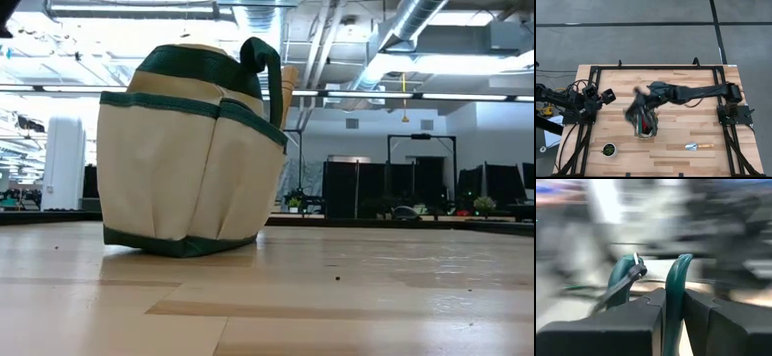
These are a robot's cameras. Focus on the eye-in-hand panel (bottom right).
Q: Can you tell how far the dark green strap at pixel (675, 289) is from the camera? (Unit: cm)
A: Around 9.3 centimetres.
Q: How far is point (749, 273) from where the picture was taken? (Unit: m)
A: Around 0.586 metres.
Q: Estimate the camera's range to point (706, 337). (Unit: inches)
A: Around 2.5 inches.
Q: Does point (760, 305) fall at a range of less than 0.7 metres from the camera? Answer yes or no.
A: Yes.
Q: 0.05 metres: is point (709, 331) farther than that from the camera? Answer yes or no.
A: Yes.
